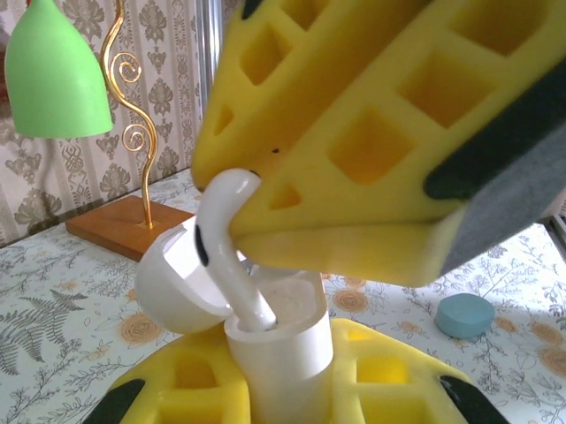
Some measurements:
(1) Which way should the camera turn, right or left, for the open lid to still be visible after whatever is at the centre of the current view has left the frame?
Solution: left
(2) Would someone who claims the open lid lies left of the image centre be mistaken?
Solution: no
